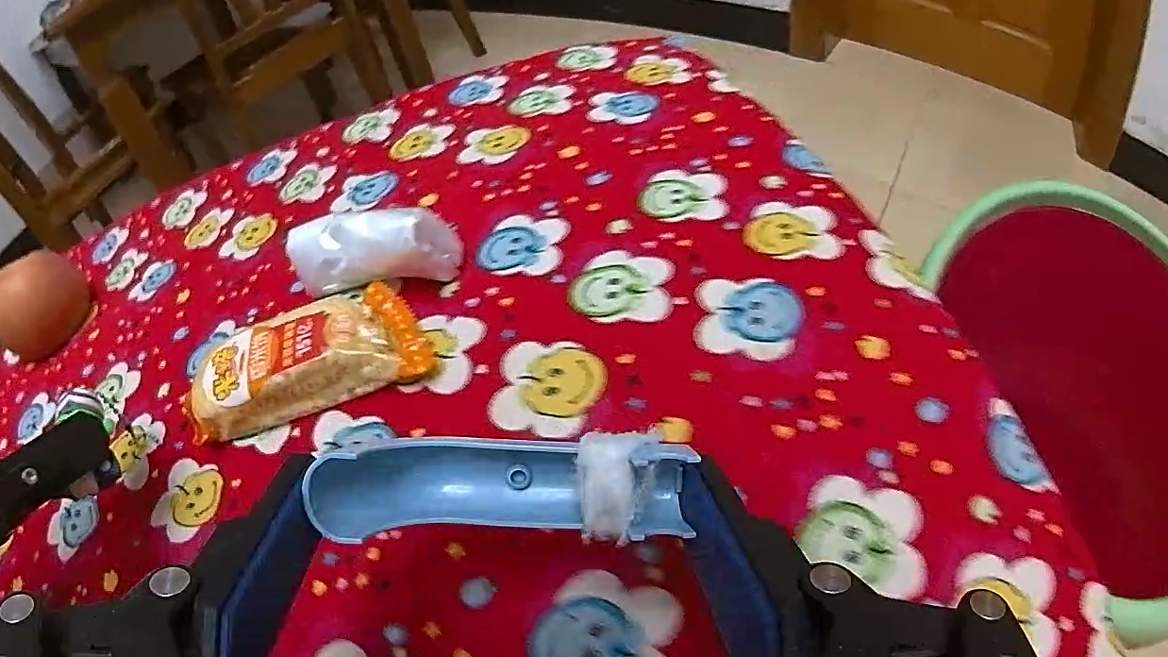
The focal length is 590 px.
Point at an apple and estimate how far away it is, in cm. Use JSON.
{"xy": [36, 303], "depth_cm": 27.1}
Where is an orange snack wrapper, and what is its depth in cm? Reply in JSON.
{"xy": [312, 367], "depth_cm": 19.4}
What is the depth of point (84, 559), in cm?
18.0
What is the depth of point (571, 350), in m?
0.197
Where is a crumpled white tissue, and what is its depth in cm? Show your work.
Location: (374, 249)
Edge pixels: (369, 211), (377, 280)
Size in pixels = √((377 - 369)² + (280 - 211)²) = 69 px
Real size ≈ 2.8 cm
Distance from the camera = focal length · real size / size in pixels = 590 · 2.8 / 69 = 23.9 cm
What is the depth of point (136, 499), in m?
0.196
